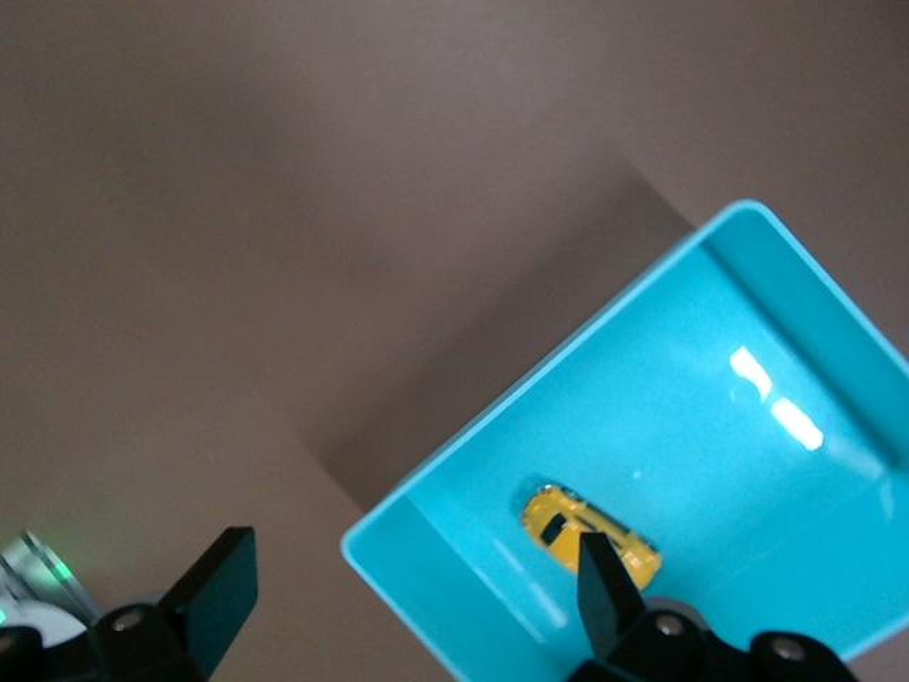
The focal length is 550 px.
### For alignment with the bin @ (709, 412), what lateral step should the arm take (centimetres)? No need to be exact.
20 centimetres to the right

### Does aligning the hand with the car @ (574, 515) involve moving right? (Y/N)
Y

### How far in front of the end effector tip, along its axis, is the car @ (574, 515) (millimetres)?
223 millimetres

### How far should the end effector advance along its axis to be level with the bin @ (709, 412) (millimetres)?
230 millimetres

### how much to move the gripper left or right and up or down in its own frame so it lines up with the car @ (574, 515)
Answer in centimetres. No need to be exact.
10 centimetres to the right, then 9 centimetres down

